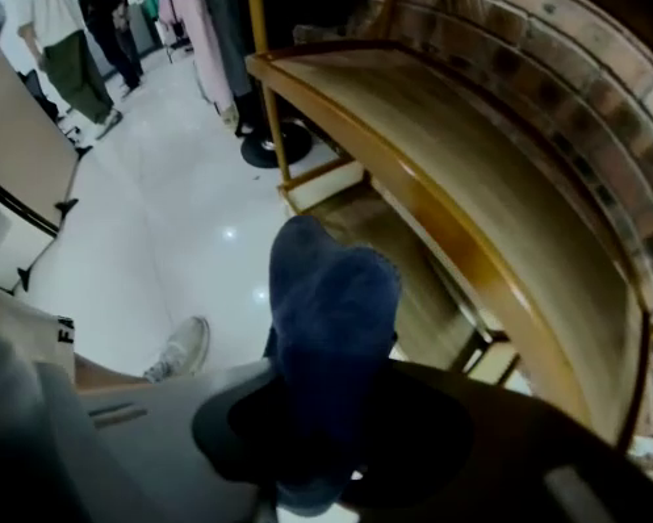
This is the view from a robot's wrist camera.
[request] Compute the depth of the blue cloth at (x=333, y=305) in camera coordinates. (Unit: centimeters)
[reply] about 9.1cm
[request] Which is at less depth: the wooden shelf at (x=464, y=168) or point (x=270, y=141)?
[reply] the wooden shelf at (x=464, y=168)
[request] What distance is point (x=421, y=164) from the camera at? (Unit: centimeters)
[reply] about 13.5cm
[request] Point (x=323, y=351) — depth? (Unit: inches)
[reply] about 3.2in
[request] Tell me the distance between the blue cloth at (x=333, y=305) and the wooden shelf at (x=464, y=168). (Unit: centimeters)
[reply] about 16.5cm
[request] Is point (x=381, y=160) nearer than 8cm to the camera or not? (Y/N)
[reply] N
